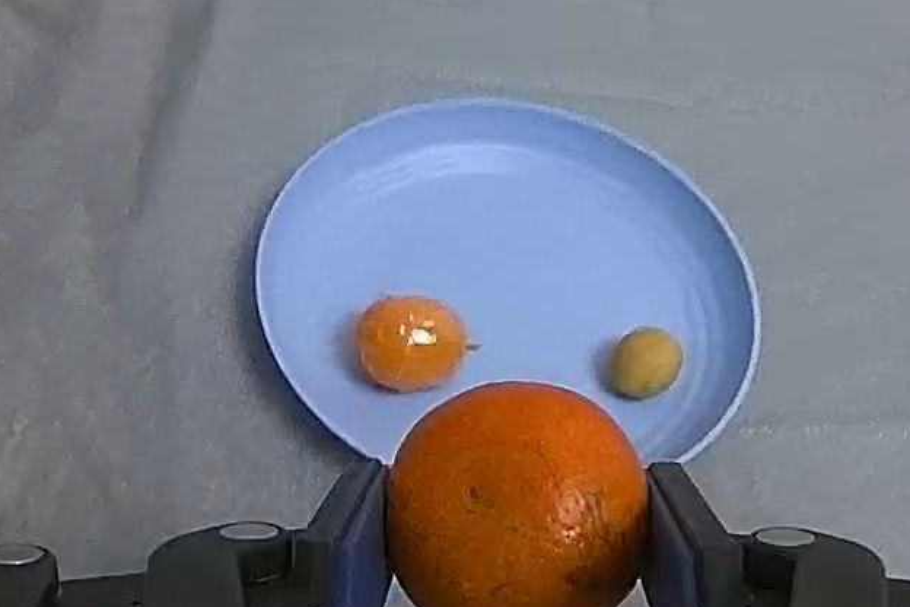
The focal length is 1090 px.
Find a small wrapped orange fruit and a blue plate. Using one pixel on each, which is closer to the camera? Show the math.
Small wrapped orange fruit: pixel (411, 345), depth ≈ 38.7 cm
Blue plate: pixel (496, 184), depth ≈ 47.5 cm
Depths: 38.7 < 47.5
Closer to the camera: small wrapped orange fruit
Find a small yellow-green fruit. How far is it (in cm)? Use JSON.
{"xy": [645, 362], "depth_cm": 41.0}
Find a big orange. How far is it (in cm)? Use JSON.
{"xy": [518, 512], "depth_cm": 12.7}
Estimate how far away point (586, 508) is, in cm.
12.9
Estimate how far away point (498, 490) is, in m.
0.13
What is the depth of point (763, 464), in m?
0.41
